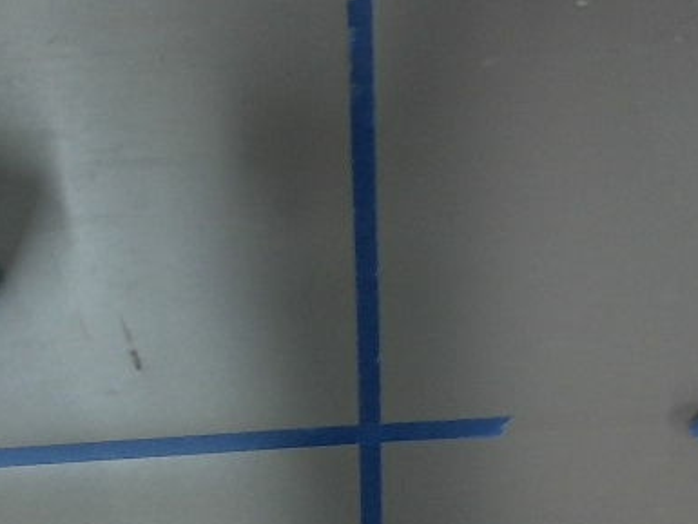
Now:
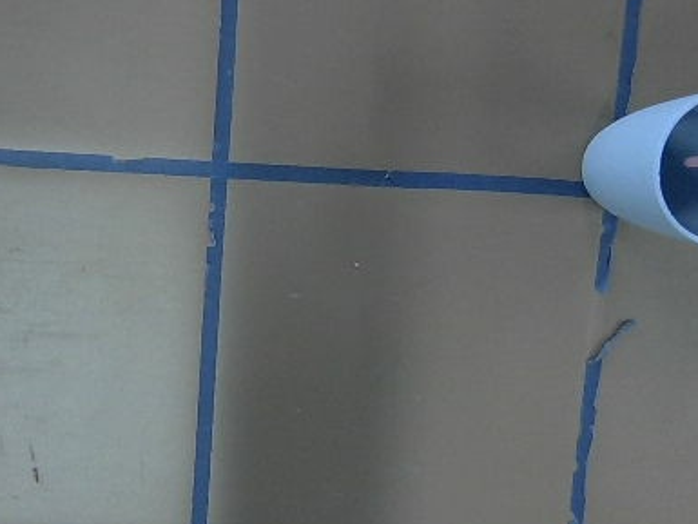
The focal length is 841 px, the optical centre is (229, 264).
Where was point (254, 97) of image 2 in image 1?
out of view
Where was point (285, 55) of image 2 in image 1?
out of view
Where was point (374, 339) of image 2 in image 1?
[615, 114]
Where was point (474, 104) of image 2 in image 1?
out of view
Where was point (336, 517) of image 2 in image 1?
[560, 374]
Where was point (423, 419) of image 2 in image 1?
[688, 225]
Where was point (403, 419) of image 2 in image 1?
[658, 228]
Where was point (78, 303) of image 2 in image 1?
[163, 111]
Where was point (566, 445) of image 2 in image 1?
out of view
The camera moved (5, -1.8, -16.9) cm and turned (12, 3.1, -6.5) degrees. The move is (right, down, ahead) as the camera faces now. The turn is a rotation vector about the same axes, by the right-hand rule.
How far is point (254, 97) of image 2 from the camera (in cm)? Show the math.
In image 1: out of view, so can't triangulate
Estimated depth ≈ 50.0 cm
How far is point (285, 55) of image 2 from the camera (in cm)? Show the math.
In image 1: out of view, so can't triangulate
Estimated depth ≈ 49.8 cm
